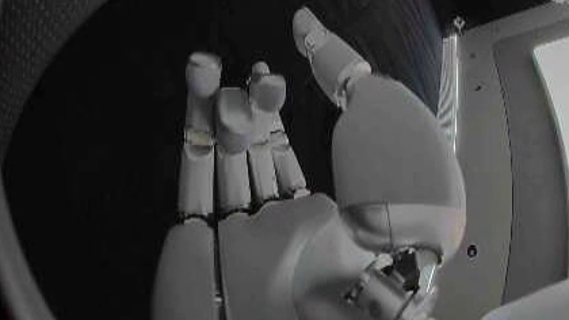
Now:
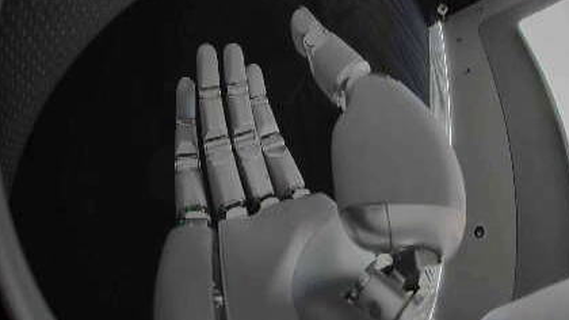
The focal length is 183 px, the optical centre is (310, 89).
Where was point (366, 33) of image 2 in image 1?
[381, 33]
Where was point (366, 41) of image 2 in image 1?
[380, 41]
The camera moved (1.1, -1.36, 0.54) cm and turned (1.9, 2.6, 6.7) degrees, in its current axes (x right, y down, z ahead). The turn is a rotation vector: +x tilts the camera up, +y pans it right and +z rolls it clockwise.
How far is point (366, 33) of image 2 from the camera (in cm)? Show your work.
Match in image 1: (381, 33)
Lens distortion: too large to triangulate
Depth by eye ≈ 140.0 cm
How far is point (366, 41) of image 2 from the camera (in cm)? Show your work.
Match in image 1: (380, 41)
Lens distortion: too large to triangulate
Depth by eye ≈ 138.0 cm
